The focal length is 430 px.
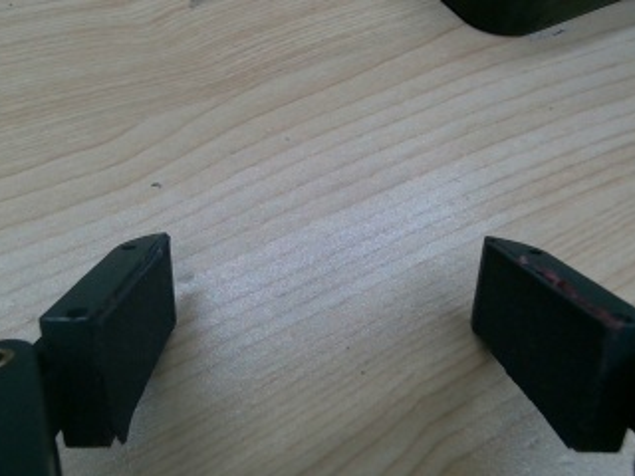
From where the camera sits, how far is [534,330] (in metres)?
0.074

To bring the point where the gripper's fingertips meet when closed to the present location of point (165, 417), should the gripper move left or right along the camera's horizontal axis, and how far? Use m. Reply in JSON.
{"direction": "left", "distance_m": 0.035}

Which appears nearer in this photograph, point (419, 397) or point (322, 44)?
point (419, 397)

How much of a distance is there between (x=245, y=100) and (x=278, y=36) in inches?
1.34

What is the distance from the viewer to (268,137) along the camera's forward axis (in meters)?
0.134

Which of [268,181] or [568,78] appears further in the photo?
[568,78]

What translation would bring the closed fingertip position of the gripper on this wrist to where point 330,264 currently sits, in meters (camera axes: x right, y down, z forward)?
(0.003, 0.000, 0.002)

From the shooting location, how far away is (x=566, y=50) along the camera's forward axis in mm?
163

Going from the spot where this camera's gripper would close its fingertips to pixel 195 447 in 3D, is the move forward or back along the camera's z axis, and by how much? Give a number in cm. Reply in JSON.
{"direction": "back", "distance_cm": 2.1}

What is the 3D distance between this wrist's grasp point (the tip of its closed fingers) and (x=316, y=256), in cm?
0.4

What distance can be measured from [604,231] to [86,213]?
0.480 ft

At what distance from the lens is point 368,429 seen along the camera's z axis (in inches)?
3.86

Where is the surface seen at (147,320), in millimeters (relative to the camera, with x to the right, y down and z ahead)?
(-30, 15, 74)

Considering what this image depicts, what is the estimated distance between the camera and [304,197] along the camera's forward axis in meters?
0.125

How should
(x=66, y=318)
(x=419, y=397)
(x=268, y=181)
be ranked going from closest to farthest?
(x=66, y=318) < (x=419, y=397) < (x=268, y=181)

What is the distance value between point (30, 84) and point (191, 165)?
2.63 inches

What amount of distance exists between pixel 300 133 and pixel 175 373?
8.0 centimetres

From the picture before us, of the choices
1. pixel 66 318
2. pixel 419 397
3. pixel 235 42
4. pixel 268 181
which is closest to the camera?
pixel 66 318

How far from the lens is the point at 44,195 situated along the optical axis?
11.8 cm

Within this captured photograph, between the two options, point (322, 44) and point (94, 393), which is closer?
point (94, 393)

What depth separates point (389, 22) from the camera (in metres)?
0.165

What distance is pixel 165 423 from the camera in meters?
0.094

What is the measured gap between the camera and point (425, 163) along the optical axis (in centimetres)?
13.4

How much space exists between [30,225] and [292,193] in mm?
74

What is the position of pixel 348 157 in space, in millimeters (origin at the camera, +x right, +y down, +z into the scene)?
(9, -25, 133)

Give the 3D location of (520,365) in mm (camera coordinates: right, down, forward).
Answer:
(36, 23, 79)

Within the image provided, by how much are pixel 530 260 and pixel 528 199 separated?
0.195 ft
